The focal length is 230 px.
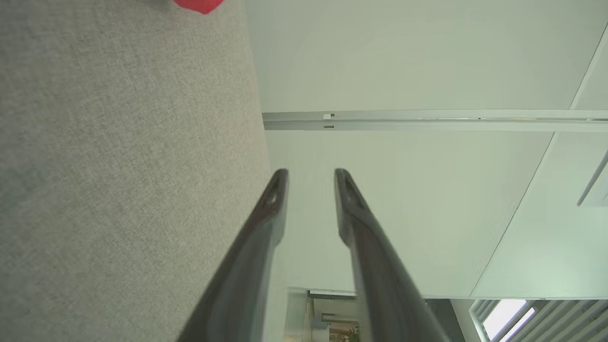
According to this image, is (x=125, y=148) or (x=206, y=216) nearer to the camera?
(x=125, y=148)

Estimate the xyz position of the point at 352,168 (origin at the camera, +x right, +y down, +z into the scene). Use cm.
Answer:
(17.1, 2.5, 83.6)

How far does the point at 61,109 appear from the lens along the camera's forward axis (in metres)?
0.109

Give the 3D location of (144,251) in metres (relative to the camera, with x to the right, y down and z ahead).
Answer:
(-0.115, 0.064, 0.161)

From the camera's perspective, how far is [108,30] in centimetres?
12.9

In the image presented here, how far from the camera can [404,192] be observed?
86.4cm

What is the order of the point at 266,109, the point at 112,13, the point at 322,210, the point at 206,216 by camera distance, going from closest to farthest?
the point at 112,13
the point at 206,216
the point at 266,109
the point at 322,210

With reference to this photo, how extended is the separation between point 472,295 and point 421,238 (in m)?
0.500

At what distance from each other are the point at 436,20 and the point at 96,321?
782 mm

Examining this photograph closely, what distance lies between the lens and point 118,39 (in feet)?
0.446

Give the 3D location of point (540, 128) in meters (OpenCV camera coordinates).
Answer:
(0.708, -0.099, 0.671)

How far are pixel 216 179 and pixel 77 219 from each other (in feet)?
0.446

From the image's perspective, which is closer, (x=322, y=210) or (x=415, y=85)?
(x=415, y=85)

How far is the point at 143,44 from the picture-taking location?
154 mm

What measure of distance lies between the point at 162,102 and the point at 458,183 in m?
0.926

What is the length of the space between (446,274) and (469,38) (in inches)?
39.84

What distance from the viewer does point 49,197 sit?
106mm

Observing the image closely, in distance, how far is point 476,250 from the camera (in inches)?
38.44

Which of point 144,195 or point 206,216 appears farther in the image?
point 206,216

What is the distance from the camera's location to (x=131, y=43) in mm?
145

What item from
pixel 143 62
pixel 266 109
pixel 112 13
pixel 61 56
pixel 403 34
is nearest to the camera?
pixel 61 56

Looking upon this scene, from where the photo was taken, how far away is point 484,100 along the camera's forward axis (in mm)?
660

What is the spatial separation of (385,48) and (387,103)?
157mm
